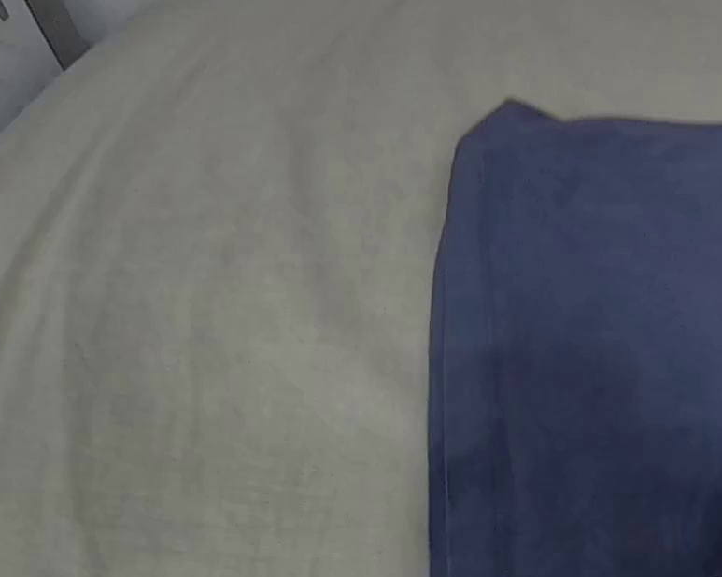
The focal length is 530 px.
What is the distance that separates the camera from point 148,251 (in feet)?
1.040

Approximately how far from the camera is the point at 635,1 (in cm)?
38.5

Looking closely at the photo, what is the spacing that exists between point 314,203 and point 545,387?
6.57 inches

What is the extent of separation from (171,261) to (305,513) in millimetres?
178

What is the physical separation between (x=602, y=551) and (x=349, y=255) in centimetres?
17.1

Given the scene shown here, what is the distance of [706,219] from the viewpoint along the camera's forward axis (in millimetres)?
201

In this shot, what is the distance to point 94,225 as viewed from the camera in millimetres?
368

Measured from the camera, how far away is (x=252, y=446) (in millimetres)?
205

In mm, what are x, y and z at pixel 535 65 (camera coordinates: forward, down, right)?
(329, -155, 108)

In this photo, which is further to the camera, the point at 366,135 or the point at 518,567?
the point at 366,135

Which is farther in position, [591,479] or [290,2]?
[290,2]

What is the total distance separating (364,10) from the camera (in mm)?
500

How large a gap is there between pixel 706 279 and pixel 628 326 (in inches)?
1.68

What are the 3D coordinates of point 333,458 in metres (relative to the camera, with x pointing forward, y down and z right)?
(0.189, 0.061, -0.012)

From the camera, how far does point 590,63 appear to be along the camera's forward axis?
1.037 feet

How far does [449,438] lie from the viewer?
17.8 centimetres

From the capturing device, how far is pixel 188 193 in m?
0.345

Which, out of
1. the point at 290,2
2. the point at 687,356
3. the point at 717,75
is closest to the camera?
the point at 687,356

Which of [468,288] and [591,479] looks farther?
[468,288]

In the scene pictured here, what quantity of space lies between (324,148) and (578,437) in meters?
0.234

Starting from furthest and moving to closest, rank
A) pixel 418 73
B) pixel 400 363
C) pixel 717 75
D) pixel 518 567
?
1. pixel 418 73
2. pixel 717 75
3. pixel 400 363
4. pixel 518 567

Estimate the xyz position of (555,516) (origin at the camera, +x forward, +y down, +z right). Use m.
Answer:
(0.147, 0.072, 0.059)

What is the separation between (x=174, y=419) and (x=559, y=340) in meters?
0.168
